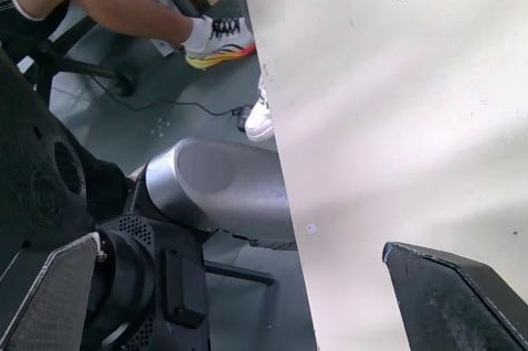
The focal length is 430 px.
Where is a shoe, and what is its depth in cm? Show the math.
Location: (230, 42)
Edge pixels: (211, 19), (223, 60)
Size in pixels = √((223 − 211)² + (60 − 19)²) = 43 px
Actual size ≈ 11.4 cm
Depth = focal length × actual size / size in pixels = 430 × 11.4 / 43 = 114.0 cm
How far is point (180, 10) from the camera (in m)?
1.199
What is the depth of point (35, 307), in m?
0.070
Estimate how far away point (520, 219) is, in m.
0.140
